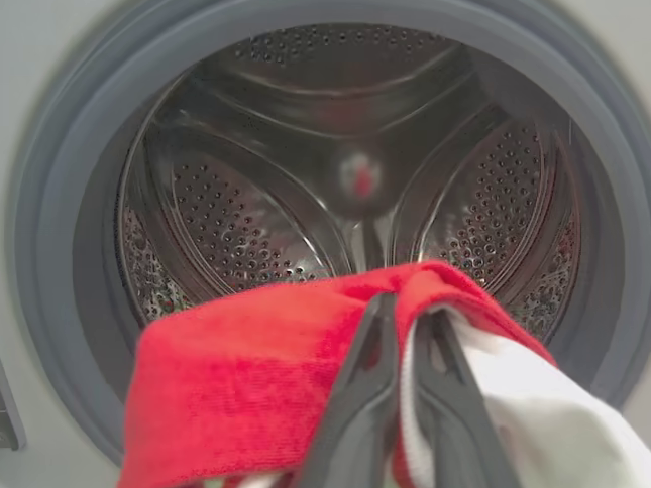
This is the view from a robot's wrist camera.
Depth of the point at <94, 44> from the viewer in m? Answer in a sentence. The point at <94, 44> appears at a camera distance of 0.205 m.
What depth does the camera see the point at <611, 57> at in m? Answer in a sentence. Along the camera's viewing axis, the point at <611, 57> is 0.190 m out.
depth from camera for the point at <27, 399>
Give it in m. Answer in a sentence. The point at <27, 399> sits 0.274 m from the camera.
